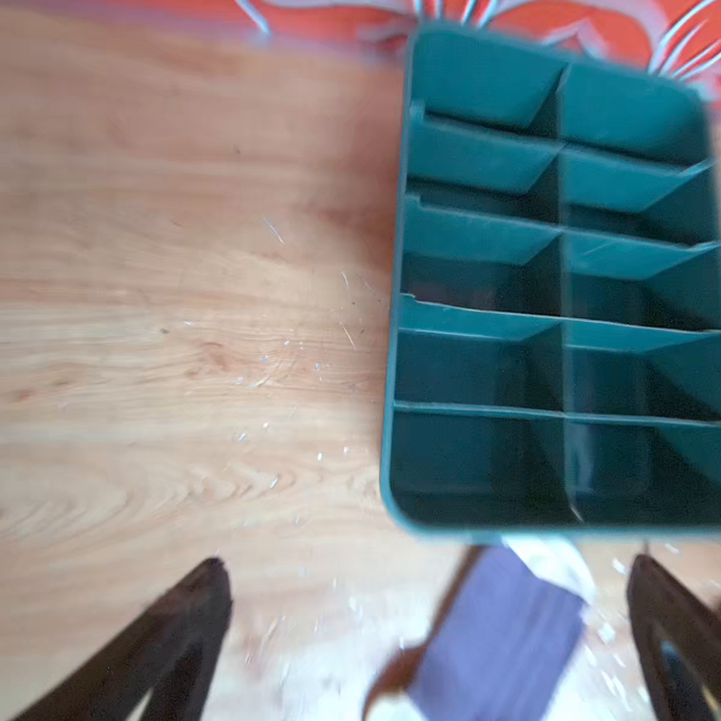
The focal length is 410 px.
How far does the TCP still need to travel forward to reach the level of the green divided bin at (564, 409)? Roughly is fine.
Roughly 15 centimeters ahead of the tips.
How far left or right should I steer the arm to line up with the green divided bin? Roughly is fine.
For the green divided bin: 9 centimeters to the right.
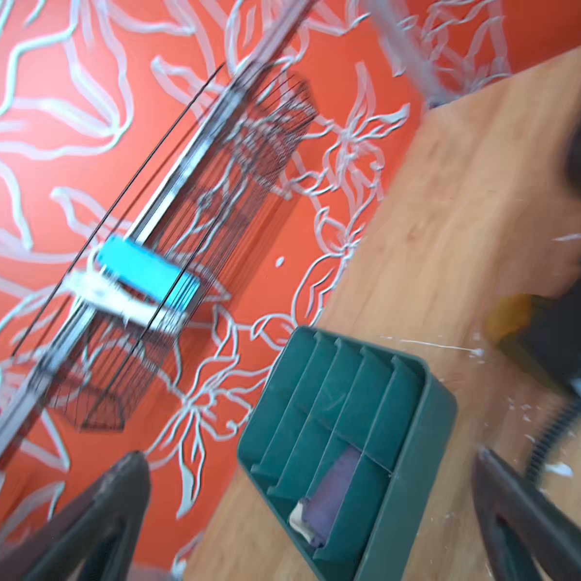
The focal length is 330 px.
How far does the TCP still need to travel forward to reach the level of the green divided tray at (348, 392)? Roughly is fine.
Roughly 28 centimeters ahead of the tips.
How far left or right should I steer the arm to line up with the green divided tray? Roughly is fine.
For the green divided tray: 6 centimeters to the right.
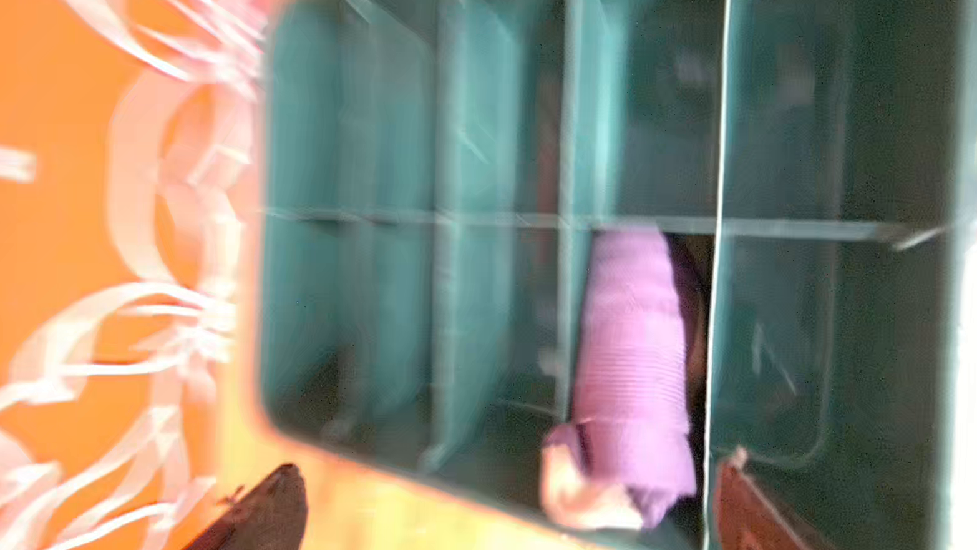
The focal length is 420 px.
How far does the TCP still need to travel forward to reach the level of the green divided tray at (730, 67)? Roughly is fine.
Roughly 17 centimeters ahead of the tips.
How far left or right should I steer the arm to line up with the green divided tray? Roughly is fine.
For the green divided tray: 12 centimeters to the right.
